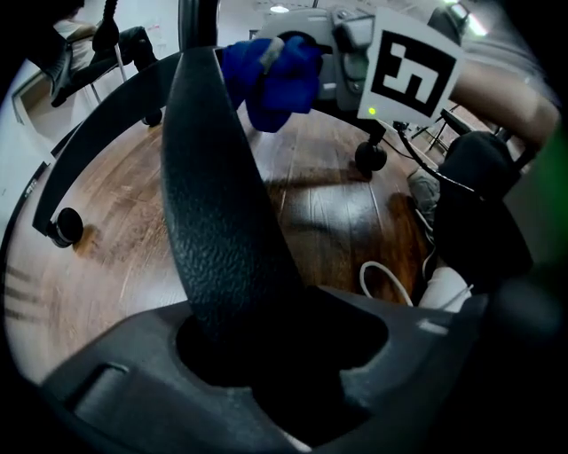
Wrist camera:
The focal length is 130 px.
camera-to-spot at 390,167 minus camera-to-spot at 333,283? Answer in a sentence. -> It's 163mm farther away.
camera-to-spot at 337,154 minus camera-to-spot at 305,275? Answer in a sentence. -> It's 121mm farther away.
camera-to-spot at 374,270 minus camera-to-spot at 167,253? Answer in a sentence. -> It's 30mm farther away.
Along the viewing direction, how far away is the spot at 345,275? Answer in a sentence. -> I'd say 150mm.
